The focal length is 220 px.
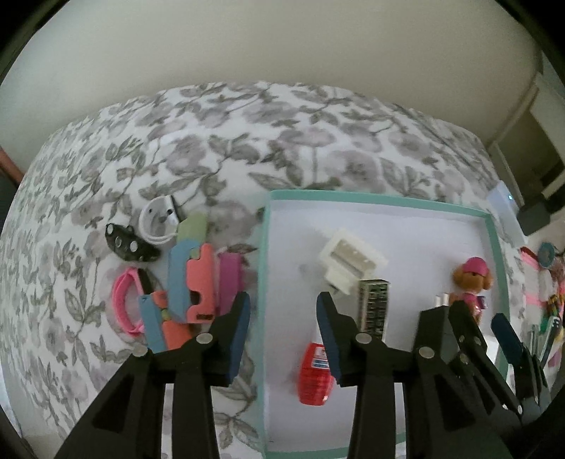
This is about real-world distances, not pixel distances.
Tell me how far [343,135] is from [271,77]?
208 mm

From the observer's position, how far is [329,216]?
0.204 metres

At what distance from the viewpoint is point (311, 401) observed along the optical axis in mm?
130

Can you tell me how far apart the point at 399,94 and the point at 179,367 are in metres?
0.491

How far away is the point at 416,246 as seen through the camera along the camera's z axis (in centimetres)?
19.5

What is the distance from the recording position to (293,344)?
0.165 meters

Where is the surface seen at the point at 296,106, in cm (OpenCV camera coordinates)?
(2.1, -20.0, 27.4)

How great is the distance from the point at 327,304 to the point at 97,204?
12.15 inches

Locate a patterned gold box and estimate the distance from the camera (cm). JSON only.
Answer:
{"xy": [374, 311], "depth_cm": 14.3}

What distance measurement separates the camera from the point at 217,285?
0.181m

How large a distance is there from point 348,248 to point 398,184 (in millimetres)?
125

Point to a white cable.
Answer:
(159, 221)

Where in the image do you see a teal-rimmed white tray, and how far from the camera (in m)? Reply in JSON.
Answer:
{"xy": [263, 282], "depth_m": 0.160}

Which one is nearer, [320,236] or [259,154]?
[320,236]

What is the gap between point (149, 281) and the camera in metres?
0.182

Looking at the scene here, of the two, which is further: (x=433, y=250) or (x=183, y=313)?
(x=433, y=250)

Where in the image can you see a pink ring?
(120,297)

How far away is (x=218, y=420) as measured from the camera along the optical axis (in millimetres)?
139

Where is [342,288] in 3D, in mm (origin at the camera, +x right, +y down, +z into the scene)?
(46, 34, 158)

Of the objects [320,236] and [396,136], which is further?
[396,136]

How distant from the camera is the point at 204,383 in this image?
0.185 ft
